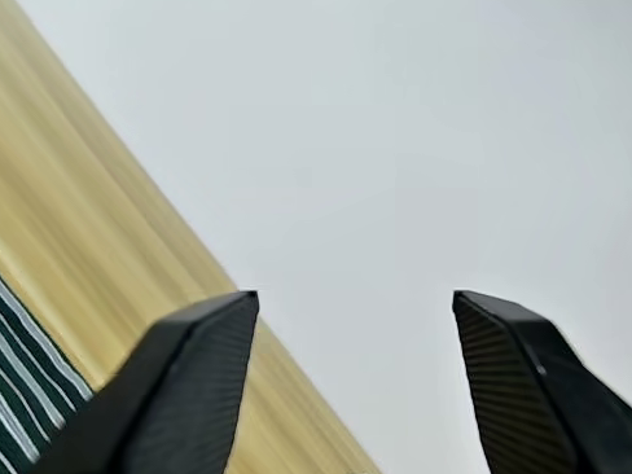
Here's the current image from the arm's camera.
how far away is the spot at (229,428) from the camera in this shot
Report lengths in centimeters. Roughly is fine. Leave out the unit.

8

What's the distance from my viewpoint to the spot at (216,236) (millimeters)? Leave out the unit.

677

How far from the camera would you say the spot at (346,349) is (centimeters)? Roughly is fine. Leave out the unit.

66

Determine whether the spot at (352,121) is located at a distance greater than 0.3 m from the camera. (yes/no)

yes

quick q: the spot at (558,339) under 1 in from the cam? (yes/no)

no

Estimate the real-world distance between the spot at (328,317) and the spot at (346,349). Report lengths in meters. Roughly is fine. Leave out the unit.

0.06

